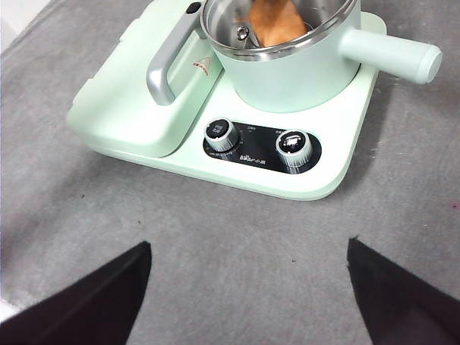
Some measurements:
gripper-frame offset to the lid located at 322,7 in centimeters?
8.0 to the right, 10.1 up, 30.7 forward
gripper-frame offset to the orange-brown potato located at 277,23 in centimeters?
2.7 to the right, 8.4 up, 25.3 forward
